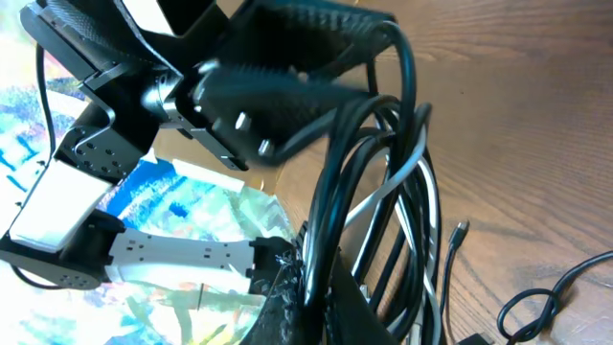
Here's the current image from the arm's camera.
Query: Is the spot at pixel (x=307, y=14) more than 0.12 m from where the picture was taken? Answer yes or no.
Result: Yes
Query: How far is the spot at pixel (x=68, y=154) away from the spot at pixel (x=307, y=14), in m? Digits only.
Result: 0.223
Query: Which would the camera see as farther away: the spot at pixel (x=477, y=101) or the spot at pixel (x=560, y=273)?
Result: spot at pixel (x=477, y=101)
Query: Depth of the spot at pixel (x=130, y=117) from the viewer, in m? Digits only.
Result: 0.233
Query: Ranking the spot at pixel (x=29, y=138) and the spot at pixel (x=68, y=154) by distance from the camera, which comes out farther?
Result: spot at pixel (x=29, y=138)
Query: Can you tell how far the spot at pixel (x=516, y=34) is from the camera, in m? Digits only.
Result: 0.379
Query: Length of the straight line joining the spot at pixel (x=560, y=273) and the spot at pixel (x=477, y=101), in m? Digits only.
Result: 0.227
